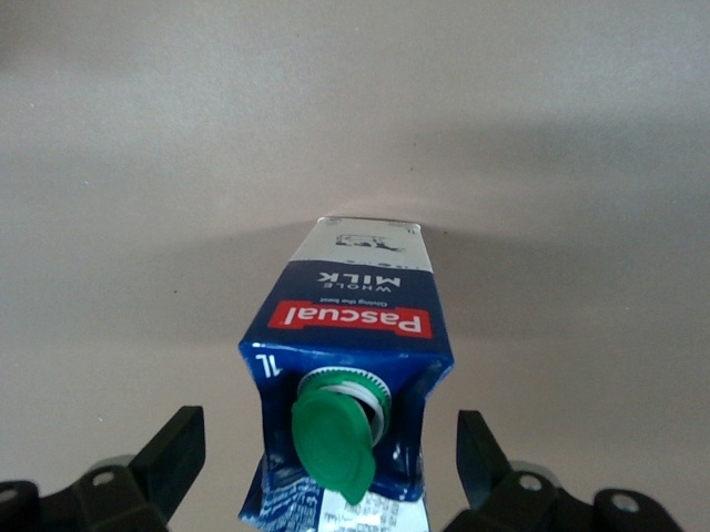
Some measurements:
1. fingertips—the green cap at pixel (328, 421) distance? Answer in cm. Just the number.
4.3
